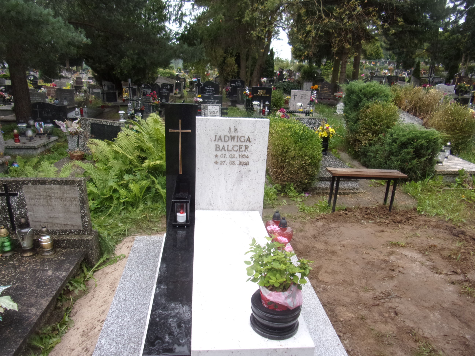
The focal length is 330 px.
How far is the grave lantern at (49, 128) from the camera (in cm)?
530.0
